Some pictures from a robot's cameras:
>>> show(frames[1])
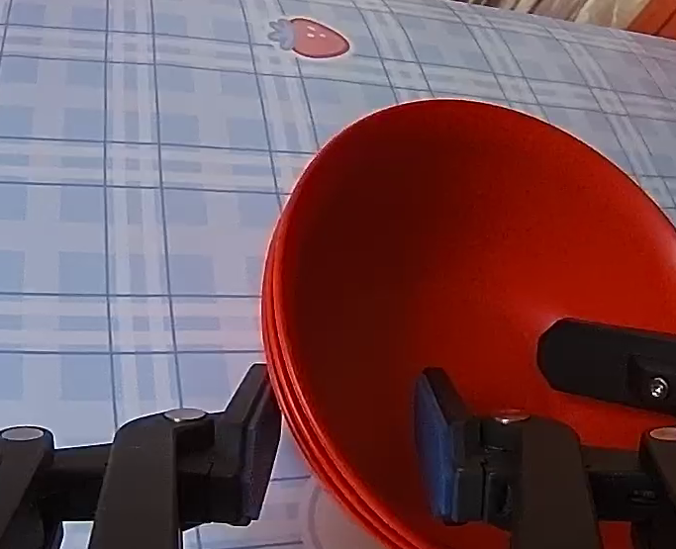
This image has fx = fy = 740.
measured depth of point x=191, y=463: 3.9 inches
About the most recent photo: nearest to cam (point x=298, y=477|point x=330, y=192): Point x=330, y=192
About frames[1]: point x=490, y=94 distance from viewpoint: 11.1 inches
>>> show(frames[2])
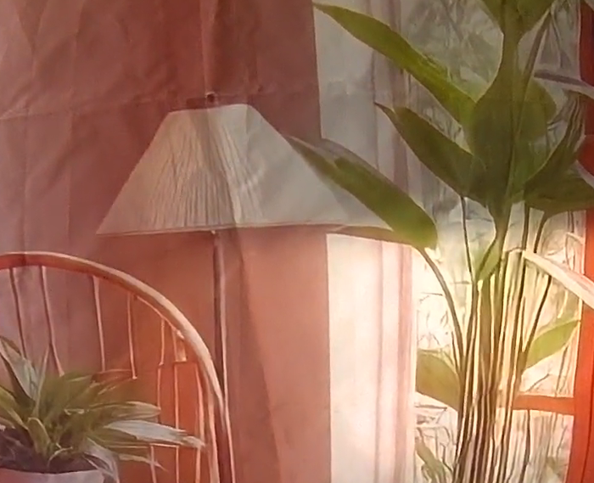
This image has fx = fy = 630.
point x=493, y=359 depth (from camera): 26.0 inches
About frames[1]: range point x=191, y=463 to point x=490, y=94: 8.7 inches
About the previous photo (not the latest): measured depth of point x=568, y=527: 2.9 inches
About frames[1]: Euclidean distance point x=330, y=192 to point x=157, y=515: 3.4 inches
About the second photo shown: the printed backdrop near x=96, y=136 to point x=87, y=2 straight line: 5.6 inches
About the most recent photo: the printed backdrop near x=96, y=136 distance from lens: 24.1 inches
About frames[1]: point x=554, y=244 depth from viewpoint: 7.3 inches
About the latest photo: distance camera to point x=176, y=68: 23.8 inches
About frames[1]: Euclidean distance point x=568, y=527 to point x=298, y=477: 4.4 inches
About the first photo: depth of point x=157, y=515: 3.0 inches
